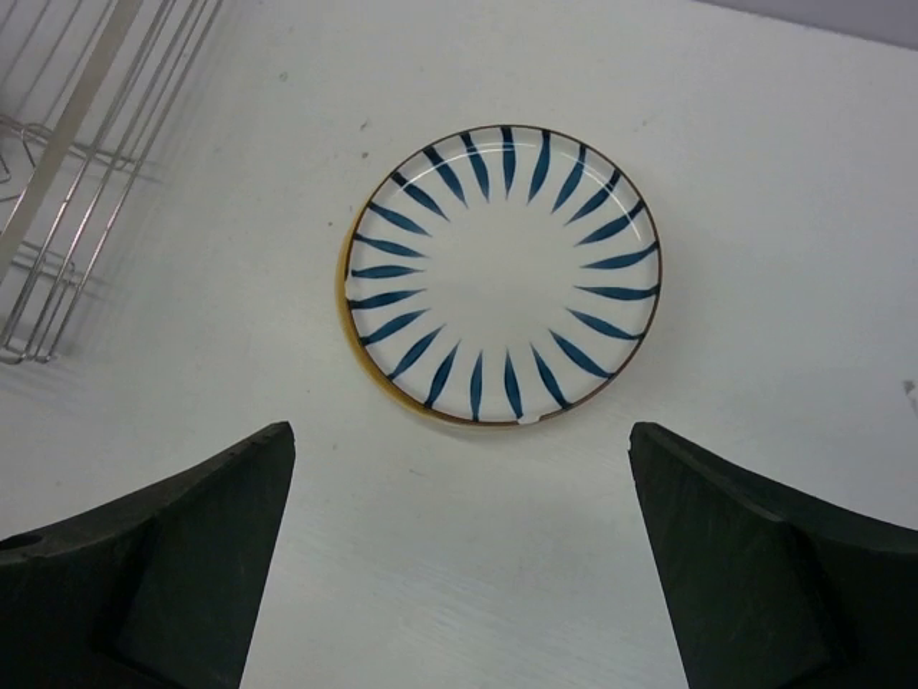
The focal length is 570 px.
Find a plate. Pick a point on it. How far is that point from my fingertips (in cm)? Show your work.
Where the fingertips would meet: at (458, 437), depth: about 14.9 cm
Plate: at (498, 273), depth: about 37.6 cm
Ahead = object depth - fingertip depth = 37.6 - 14.9 = 22.7 cm
Right of the fingertips: about 2.4 cm
Down from the fingertips: about -7.3 cm
Distance = sqrt(ahead^2 + right^2 + down^2) = sqrt(22.7^2 + 2.4^2 + (-7.3)^2) = 24.0 cm
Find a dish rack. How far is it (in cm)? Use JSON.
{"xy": [93, 71], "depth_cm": 50.3}
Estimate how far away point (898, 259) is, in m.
0.390
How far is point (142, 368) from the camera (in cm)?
44.1
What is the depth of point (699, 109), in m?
0.430
